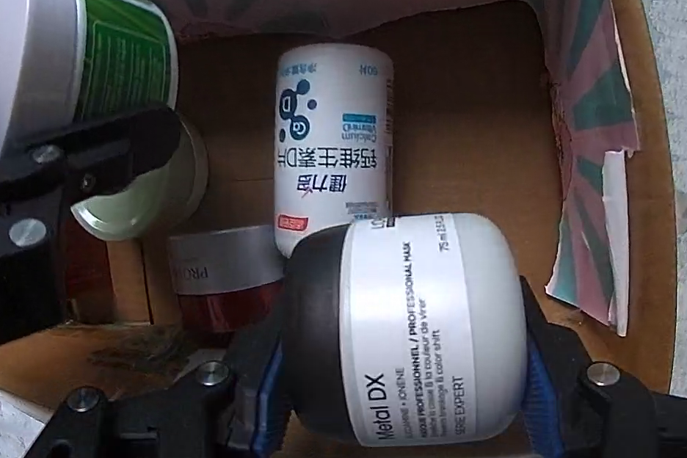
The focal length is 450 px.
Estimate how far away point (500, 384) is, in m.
0.080
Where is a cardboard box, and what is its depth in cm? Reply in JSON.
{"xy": [473, 113], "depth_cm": 19.9}
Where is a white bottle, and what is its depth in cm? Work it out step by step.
Pixel: (335, 90)
Edge pixels: (275, 149), (392, 150)
Size in the image = sqrt((392 - 275)^2 + (150 - 149)^2) = 117 px
True size ≈ 4.5 cm
Depth = focal length * true size / size in the image = 450 * 4.5 / 117 = 17.3 cm
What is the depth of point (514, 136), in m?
0.197
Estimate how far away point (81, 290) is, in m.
0.196
